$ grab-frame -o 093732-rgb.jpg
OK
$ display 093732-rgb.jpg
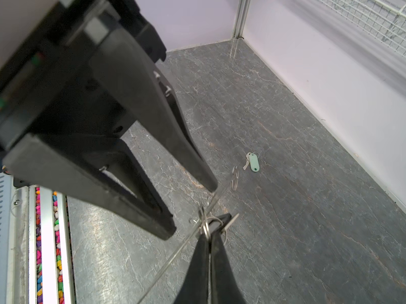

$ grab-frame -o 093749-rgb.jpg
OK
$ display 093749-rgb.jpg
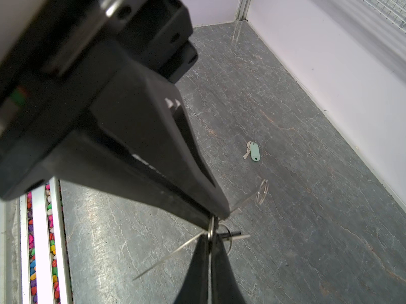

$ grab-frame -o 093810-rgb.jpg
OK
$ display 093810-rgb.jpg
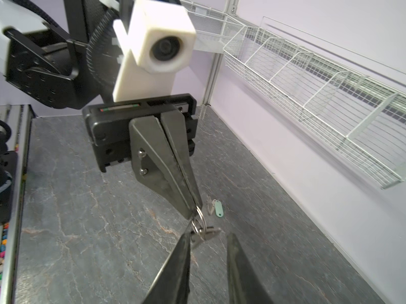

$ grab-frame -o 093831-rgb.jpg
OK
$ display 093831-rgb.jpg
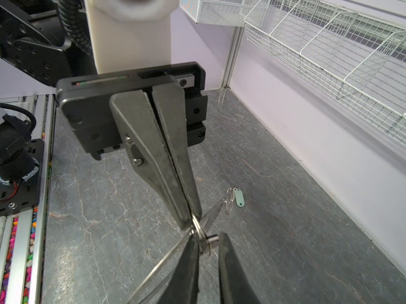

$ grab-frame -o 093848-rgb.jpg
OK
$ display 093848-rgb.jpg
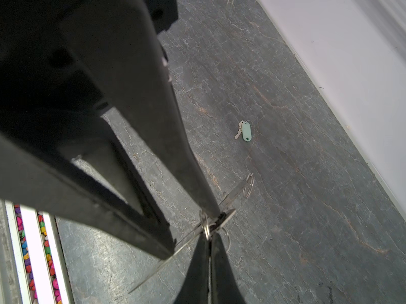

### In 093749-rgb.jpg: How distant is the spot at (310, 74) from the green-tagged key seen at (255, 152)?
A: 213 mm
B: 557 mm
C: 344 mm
C

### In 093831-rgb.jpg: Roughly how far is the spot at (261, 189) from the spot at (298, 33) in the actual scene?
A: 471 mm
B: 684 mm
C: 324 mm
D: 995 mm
A

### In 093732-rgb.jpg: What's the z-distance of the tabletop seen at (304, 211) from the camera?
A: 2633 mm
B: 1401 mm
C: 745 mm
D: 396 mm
D

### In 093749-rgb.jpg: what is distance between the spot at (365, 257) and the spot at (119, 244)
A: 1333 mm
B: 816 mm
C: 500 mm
C

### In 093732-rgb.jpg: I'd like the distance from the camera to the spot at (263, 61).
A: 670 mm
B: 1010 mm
A

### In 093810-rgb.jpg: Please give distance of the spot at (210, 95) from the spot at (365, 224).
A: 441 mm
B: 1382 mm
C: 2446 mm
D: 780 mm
D

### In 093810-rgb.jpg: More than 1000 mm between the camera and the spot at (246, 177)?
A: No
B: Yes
A

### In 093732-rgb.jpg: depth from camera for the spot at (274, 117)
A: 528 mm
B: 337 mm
A

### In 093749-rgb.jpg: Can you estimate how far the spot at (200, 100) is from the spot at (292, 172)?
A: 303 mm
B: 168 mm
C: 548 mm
A

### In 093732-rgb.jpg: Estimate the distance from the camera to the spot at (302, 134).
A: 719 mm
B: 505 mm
B

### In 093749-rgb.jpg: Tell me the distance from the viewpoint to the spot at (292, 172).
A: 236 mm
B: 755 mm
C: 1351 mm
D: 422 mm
D

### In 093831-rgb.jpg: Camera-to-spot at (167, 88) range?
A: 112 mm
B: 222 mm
A

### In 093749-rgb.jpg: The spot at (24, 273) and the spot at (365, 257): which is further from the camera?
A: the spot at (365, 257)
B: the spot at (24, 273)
A

